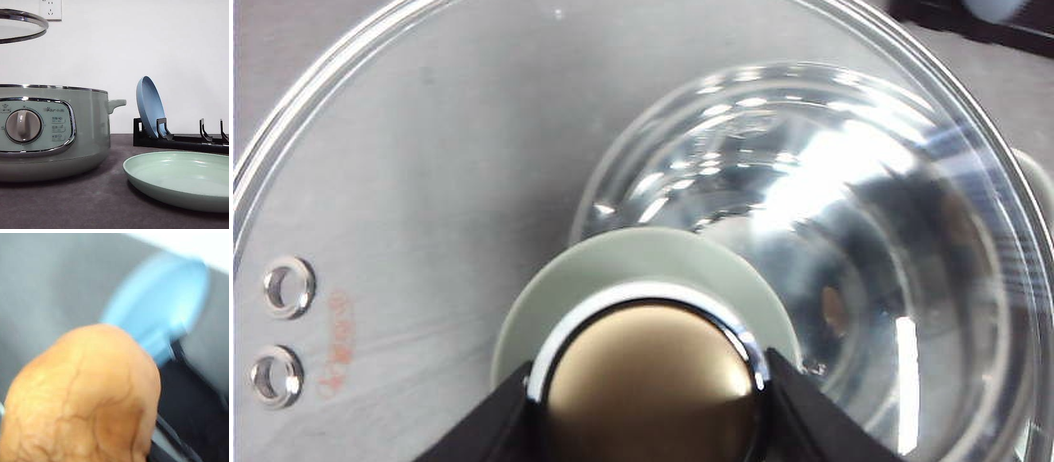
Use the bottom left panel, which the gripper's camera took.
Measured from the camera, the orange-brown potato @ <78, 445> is 10cm away.
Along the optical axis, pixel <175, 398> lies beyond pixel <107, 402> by 44cm.
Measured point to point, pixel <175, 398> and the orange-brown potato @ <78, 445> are 46cm apart.
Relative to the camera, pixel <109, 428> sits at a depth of 10cm.
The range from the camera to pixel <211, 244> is 68cm.
